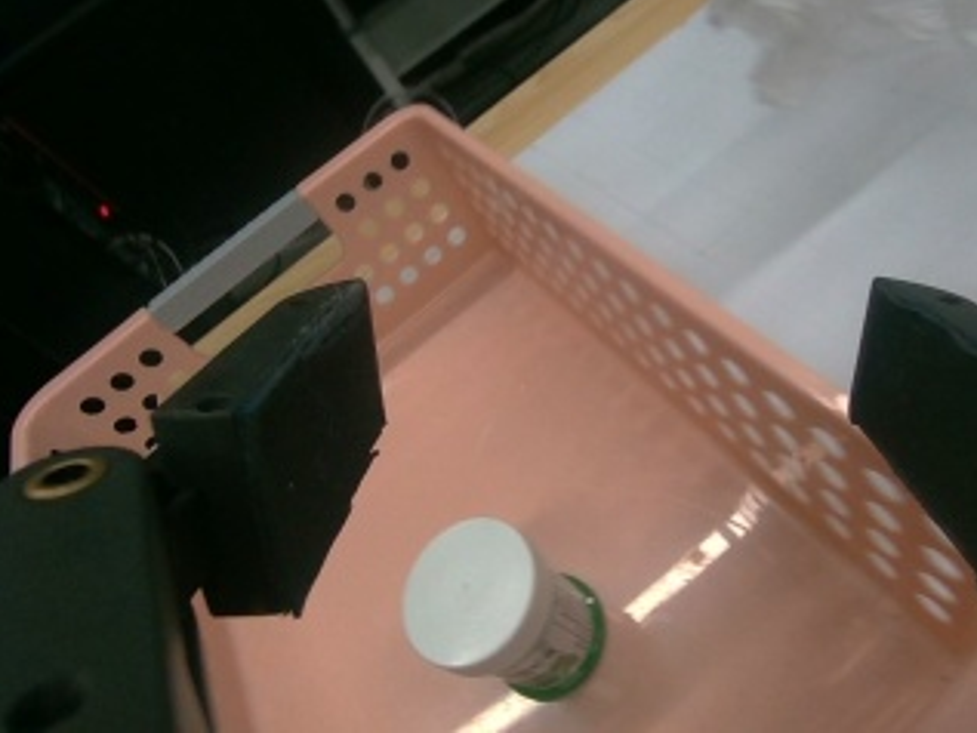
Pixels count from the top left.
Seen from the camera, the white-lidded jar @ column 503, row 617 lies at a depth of 17.1 centimetres.
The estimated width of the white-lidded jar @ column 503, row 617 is 3.4 centimetres.
